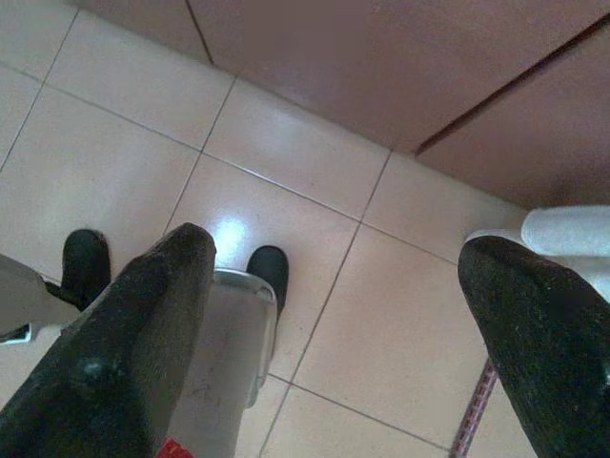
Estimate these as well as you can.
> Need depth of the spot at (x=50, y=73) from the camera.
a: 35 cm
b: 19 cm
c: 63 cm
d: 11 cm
c
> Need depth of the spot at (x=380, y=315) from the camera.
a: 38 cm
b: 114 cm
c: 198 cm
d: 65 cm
d
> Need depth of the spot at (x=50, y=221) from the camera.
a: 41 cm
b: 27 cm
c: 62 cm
c
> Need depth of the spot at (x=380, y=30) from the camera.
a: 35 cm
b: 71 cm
a
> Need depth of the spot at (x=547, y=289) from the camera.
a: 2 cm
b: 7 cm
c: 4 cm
b
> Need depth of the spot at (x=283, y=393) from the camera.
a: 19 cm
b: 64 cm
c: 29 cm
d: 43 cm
b
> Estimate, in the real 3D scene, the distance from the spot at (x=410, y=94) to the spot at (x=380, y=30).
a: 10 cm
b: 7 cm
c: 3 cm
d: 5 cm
a
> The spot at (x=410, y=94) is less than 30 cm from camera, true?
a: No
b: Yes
a
